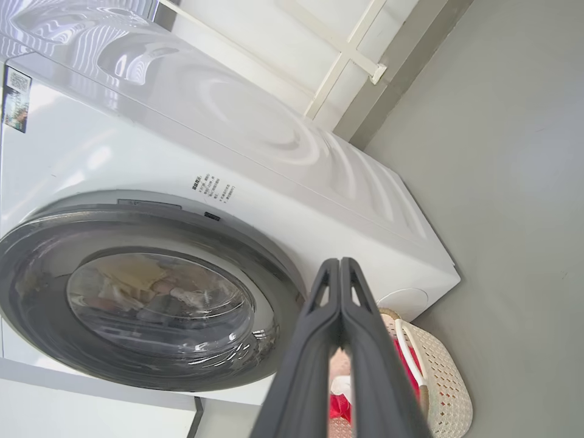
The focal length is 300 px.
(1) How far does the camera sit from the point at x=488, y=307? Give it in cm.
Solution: Approx. 49.9 cm.
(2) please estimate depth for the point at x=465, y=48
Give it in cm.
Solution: Approx. 90.2 cm.
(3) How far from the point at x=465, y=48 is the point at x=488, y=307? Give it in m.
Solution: Approx. 0.821 m.
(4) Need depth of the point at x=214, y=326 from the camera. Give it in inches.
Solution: Approx. 23.7 in.
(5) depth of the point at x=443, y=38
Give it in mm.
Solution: Approx. 1026 mm.
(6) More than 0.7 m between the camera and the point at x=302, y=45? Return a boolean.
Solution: True
